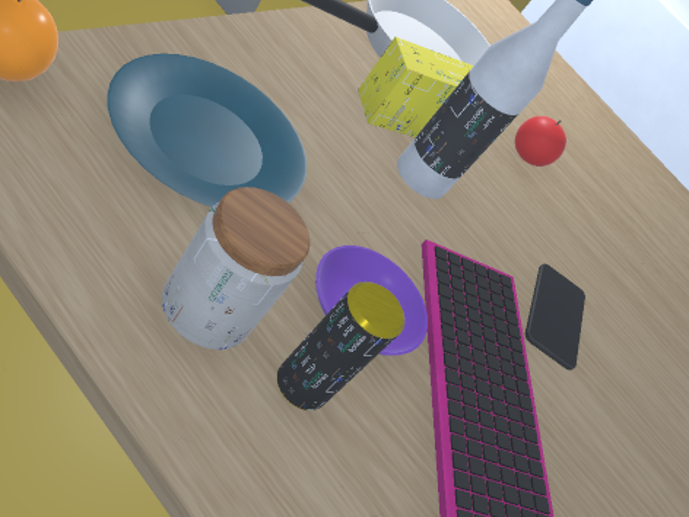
The estimated depth of the can at x=340, y=345 from the camera is 59.7cm.
The distance of the can at x=340, y=345 from the plate at x=203, y=129 is about 33.7cm.
The plate at x=203, y=129 sits 81.8cm from the camera.
The jar at x=235, y=267 is at a depth of 57.7cm.
Along the camera's viewing axis, the phone at x=556, y=317 is 94.2cm out.
Along the camera's viewing axis, the spot at x=370, y=123 is 99.9cm out.
The spot at x=428, y=241 appears at a camera distance of 88.9cm.
